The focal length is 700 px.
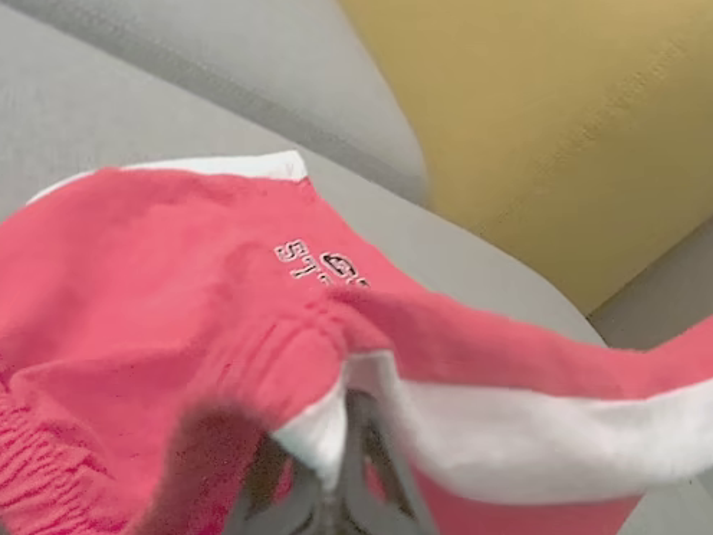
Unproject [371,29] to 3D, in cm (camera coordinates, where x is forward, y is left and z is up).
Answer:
(104.0, -2.1, 33.2)

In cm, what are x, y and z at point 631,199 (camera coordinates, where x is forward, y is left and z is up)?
(88.6, -33.6, 8.1)

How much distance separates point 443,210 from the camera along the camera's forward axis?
85.5 centimetres

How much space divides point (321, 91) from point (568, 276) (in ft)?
1.376

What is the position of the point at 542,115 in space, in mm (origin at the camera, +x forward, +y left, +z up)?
(801, -203, 163)

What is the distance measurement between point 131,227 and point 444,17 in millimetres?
773

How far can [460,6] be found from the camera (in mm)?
923

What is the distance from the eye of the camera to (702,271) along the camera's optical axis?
92.9 cm

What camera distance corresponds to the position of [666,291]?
0.955m

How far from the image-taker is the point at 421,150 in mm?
888

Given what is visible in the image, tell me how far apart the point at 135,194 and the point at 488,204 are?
62.5 cm

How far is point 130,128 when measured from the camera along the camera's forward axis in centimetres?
35.9

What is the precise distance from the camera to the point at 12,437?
156 mm

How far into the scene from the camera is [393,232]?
0.514 m

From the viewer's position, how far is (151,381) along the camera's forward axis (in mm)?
178
